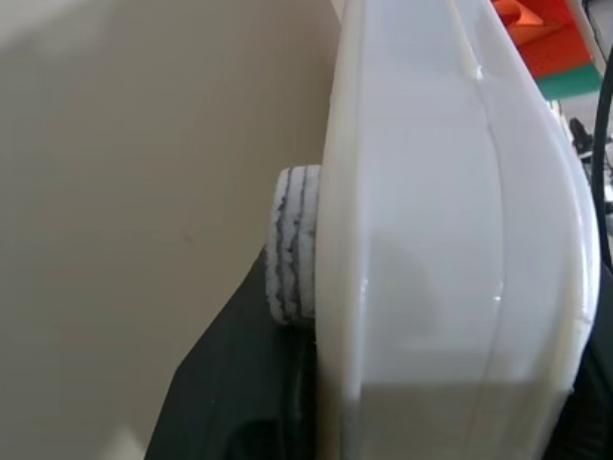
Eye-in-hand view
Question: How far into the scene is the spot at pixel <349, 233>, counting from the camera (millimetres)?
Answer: It's about 58 millimetres away.

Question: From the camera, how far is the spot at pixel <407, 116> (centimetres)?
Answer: It's about 6.5 centimetres away.

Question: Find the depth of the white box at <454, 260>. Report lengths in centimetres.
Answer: 5.6 centimetres or so.

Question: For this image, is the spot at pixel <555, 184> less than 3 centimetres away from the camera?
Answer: no

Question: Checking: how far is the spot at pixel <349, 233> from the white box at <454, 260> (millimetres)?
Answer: Somewhere around 11 millimetres.

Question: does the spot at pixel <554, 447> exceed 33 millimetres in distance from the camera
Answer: yes

